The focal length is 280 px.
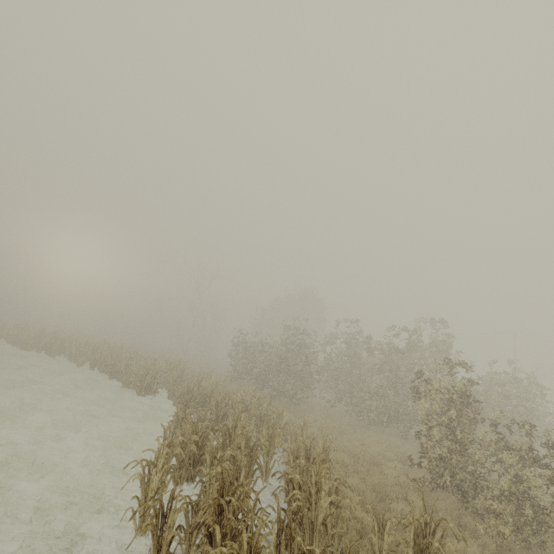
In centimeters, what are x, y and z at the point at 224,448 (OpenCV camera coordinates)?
(-145, 476, 767)

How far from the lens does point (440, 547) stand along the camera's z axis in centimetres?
406

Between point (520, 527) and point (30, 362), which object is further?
point (30, 362)

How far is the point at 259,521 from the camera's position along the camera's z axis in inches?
167

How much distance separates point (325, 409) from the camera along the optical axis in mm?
19609

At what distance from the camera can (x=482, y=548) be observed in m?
6.61

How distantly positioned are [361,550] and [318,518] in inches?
61.2

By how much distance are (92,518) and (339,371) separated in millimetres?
17033

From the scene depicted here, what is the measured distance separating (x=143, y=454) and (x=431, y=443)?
9.67m

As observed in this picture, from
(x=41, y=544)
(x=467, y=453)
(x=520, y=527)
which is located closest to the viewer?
(x=41, y=544)

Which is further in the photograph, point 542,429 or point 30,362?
point 30,362

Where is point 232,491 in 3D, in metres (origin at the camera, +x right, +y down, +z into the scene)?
(-0.75, 3.63, 4.69)

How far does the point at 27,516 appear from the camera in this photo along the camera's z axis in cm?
609

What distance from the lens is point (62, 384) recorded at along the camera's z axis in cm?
1739

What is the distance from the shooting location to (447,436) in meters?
8.26

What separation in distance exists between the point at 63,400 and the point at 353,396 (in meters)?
16.9

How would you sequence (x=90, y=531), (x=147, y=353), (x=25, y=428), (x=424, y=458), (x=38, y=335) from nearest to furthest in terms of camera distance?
(x=90, y=531) < (x=424, y=458) < (x=25, y=428) < (x=38, y=335) < (x=147, y=353)

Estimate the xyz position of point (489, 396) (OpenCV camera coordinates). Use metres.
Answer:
(11.84, 6.68, 15.43)

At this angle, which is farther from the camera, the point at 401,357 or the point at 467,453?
the point at 401,357

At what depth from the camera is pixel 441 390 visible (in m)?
8.49

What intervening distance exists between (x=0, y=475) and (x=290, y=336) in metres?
17.9
